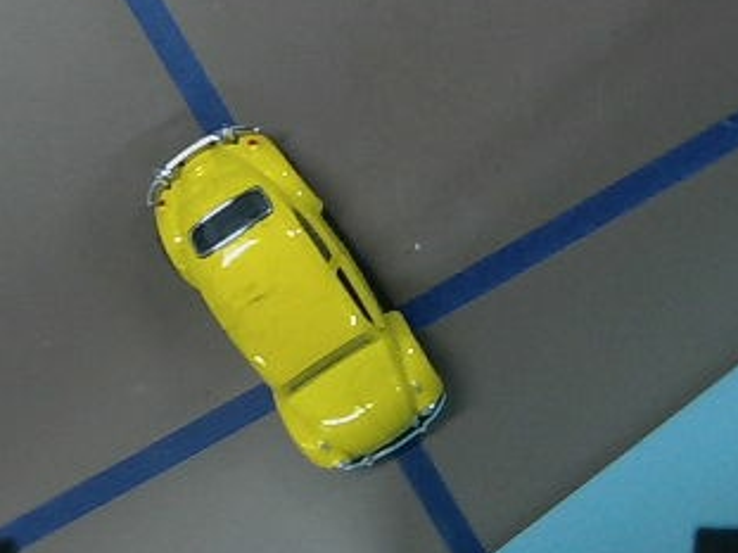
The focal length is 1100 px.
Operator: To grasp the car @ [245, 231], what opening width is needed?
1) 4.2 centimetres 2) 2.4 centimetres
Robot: 1
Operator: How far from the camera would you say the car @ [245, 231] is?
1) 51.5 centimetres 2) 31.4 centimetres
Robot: 2
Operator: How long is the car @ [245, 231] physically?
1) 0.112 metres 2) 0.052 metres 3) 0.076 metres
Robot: 1
